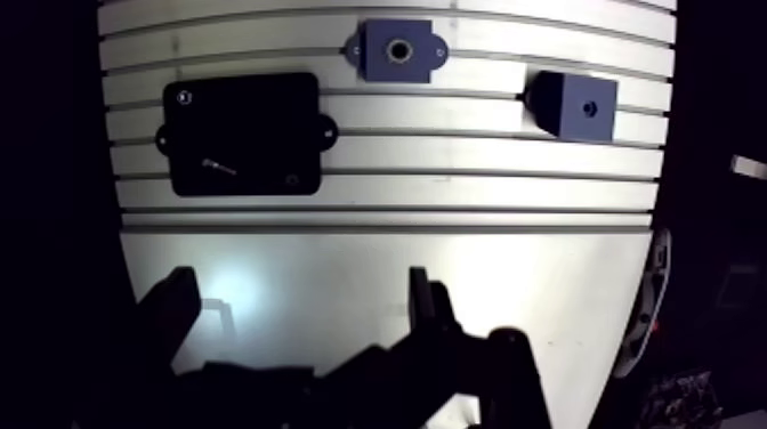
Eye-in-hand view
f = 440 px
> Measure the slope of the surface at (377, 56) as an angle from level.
2 deg.
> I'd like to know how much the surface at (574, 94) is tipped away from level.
2 deg.
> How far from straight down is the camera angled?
19 deg.
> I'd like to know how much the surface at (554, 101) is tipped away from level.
81 deg.
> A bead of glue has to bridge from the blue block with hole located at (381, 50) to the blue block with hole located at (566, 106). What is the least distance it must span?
4.2 inches.
